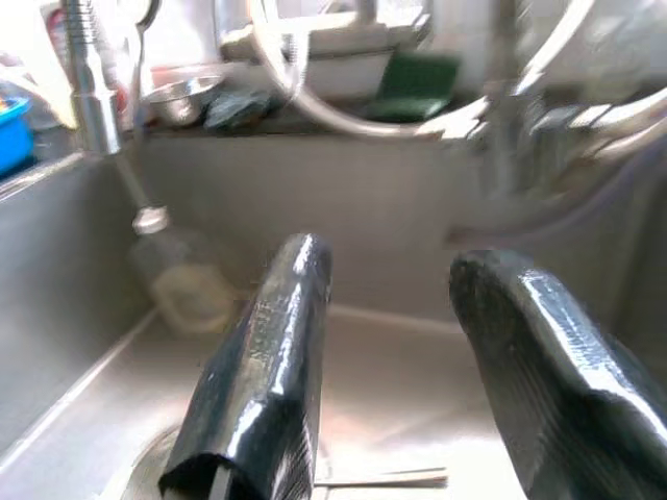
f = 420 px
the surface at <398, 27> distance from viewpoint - 30.7 cm
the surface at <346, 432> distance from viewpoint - 37.7 cm
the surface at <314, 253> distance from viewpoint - 8.5 cm
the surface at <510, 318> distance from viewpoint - 7.0 cm
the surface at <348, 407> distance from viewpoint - 39.7 cm
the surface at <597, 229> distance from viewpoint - 31.5 cm
